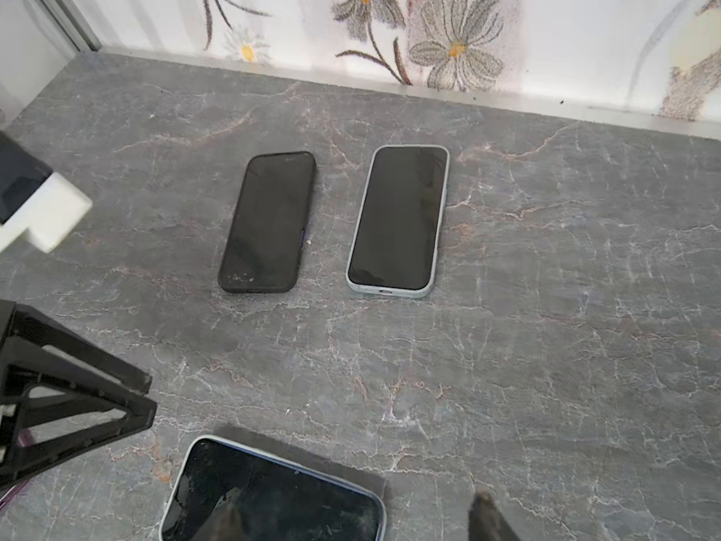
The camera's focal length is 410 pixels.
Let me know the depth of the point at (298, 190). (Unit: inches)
16.1 inches.
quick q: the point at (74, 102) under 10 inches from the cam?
No.
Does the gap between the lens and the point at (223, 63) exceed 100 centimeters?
No.
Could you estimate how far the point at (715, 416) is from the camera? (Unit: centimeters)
26.4 centimeters.
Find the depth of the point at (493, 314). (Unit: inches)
12.7 inches.
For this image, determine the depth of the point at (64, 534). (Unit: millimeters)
296 millimeters.
